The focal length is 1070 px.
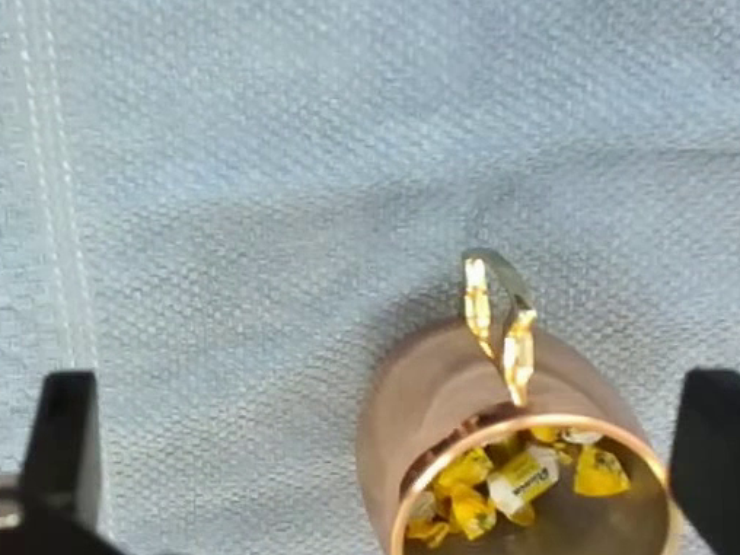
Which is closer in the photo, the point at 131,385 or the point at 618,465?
the point at 618,465

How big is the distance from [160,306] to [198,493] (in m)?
0.08

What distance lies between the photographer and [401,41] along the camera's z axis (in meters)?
0.37

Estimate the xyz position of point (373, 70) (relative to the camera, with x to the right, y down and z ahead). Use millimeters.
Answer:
(0, -70, 369)

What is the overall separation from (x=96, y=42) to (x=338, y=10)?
8.1 centimetres

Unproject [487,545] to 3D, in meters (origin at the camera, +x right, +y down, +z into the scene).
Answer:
(0.041, 0.096, 0.391)

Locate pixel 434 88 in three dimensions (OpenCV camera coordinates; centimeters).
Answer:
(2.1, -6.4, 37.5)

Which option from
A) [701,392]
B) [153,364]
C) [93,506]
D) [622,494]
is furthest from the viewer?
[153,364]

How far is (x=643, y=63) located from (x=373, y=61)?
91mm

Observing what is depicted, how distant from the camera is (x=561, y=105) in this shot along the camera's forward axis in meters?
0.38

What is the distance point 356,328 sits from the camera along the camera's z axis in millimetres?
404

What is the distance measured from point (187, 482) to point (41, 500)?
1.009ft

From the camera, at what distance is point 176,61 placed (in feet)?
1.17

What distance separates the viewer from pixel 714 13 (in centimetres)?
38.1

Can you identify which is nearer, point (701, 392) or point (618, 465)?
point (701, 392)

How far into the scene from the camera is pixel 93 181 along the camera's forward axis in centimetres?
36.7

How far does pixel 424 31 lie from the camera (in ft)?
1.21

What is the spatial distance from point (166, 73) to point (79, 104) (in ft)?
0.10

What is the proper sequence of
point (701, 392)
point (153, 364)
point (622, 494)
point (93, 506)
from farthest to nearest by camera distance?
point (153, 364) → point (622, 494) → point (701, 392) → point (93, 506)

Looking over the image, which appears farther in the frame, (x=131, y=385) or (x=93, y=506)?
(x=131, y=385)

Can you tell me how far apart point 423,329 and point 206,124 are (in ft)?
0.36

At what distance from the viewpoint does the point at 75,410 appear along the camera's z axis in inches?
5.49

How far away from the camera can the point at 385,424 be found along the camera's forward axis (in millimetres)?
370
